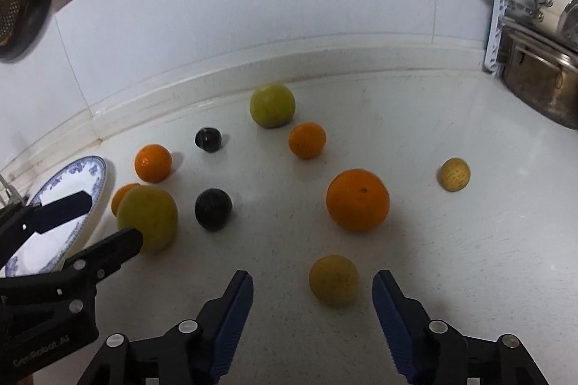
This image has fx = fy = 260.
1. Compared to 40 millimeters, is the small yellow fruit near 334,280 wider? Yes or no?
no
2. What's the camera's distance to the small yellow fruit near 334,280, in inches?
5.2 inches, roughly.
